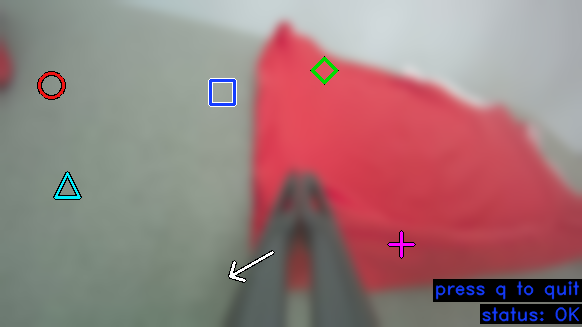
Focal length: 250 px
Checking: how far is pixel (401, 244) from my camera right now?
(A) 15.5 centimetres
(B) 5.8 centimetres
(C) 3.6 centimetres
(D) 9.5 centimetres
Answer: (A)
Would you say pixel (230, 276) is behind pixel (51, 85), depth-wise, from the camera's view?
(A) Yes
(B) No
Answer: (B)
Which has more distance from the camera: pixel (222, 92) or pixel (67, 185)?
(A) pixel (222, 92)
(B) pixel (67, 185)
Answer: (A)
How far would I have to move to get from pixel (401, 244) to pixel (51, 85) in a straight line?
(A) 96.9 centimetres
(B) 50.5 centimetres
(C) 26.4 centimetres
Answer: (C)
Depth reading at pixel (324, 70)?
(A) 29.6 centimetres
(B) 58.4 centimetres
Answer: (A)
